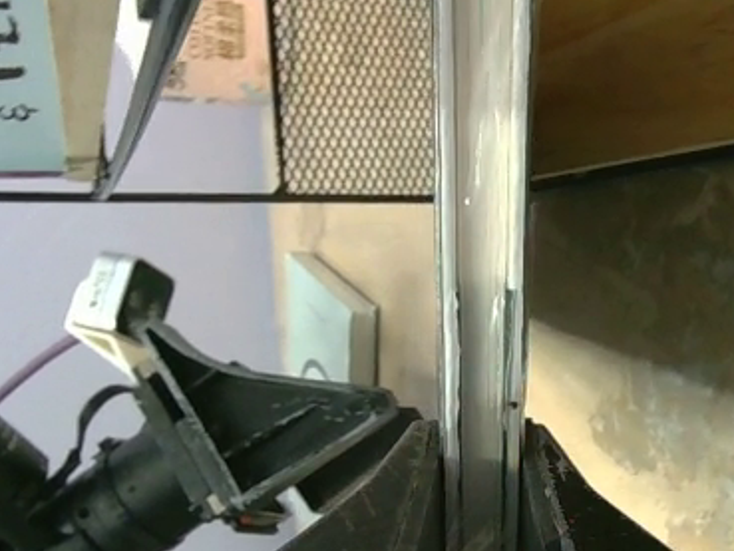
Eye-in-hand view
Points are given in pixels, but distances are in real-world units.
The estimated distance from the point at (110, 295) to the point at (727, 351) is 306 millimetres.
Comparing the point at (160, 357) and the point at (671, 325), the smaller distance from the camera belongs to the point at (671, 325).
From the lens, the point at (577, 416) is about 292 millimetres away.
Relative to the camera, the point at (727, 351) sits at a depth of 215 millimetres.
